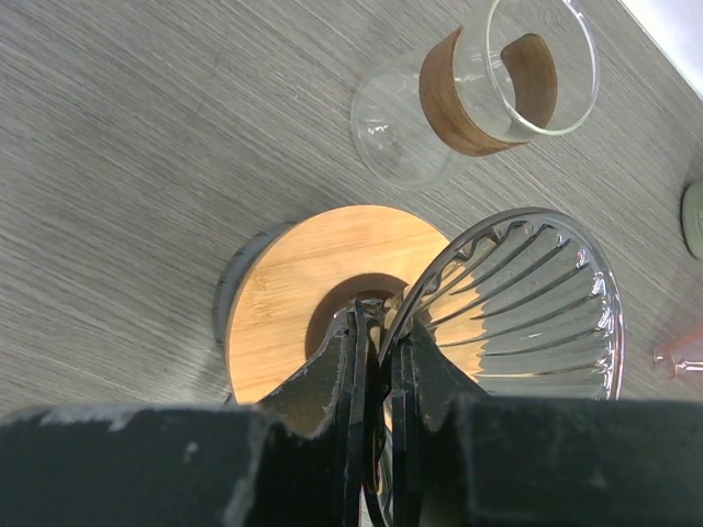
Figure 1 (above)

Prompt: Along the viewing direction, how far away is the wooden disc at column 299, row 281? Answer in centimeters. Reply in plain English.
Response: Close to 19.3 cm.

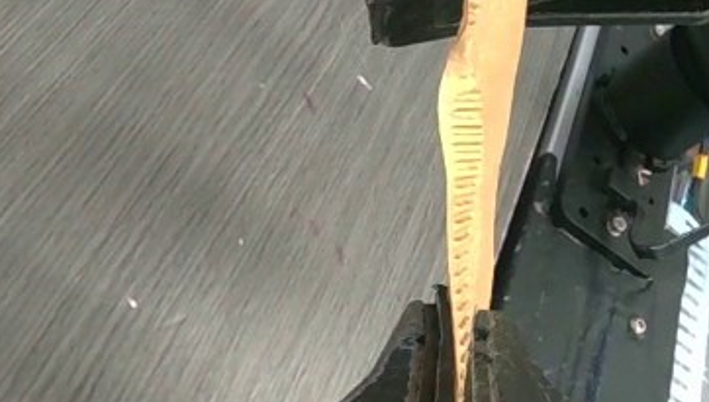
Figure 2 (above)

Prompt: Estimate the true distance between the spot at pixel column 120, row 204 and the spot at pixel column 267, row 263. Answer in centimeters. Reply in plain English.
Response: About 5.9 cm, straight-line.

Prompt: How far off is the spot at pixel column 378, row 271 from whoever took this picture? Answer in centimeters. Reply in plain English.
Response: The spot at pixel column 378, row 271 sits about 36.5 cm away.

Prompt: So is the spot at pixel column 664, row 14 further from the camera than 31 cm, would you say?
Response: No.

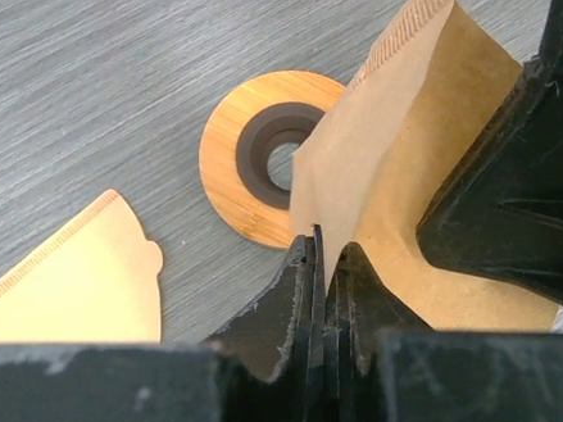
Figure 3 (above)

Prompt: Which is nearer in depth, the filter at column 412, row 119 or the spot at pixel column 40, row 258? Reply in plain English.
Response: The filter at column 412, row 119 sits closer.

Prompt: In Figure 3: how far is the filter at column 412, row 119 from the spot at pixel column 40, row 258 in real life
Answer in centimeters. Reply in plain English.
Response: Just about 25.4 cm.

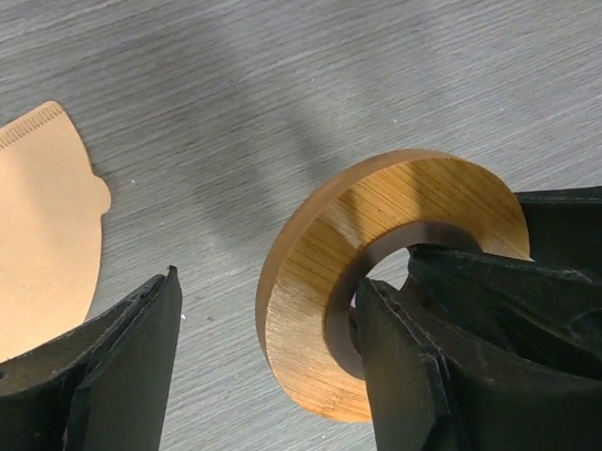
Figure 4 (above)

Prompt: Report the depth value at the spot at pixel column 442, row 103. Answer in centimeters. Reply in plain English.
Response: 27.9 cm from the camera.

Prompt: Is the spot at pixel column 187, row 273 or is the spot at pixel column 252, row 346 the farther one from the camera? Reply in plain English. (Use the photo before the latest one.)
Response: I think the spot at pixel column 187, row 273.

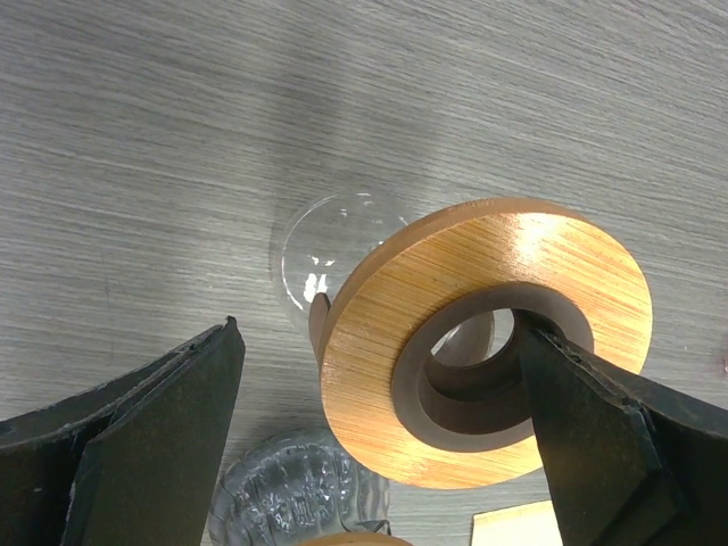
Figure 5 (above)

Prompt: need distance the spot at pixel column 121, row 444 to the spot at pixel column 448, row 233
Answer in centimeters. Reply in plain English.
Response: I'd say 8.2 cm.

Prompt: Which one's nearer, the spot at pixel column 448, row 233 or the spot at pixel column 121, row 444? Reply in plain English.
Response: the spot at pixel column 121, row 444

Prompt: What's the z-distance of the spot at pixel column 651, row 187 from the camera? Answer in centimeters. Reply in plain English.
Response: Close to 31.8 cm.

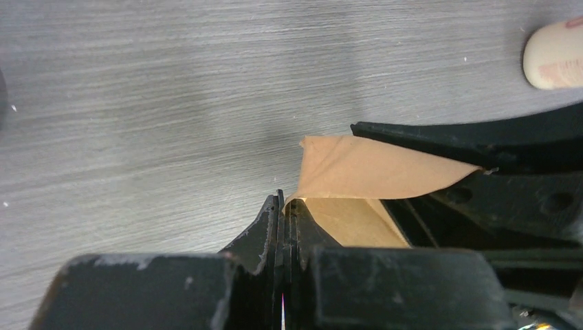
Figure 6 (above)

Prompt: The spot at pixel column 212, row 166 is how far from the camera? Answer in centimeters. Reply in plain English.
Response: I'd say 26.9 cm.

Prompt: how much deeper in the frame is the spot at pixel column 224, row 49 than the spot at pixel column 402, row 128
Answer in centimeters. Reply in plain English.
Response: Around 9.9 cm, I think.

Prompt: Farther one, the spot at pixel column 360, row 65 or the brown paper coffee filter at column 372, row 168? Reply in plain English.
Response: The spot at pixel column 360, row 65 is further.

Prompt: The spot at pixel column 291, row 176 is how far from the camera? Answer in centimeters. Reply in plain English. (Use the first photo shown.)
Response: Roughly 30.3 cm.

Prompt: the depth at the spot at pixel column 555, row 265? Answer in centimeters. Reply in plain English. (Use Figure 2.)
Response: Estimated at 41.5 cm.

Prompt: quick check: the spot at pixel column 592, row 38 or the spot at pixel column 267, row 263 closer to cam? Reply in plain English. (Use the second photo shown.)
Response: The nearer one is the spot at pixel column 267, row 263.

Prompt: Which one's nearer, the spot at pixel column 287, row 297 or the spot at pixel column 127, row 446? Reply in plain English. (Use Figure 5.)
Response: The spot at pixel column 127, row 446 sits closer.

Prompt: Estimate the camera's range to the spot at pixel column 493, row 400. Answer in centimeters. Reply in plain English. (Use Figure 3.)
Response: The depth is 3.1 cm.

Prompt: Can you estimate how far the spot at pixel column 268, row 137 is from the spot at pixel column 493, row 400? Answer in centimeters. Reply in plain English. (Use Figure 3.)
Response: About 28.5 cm, straight-line.

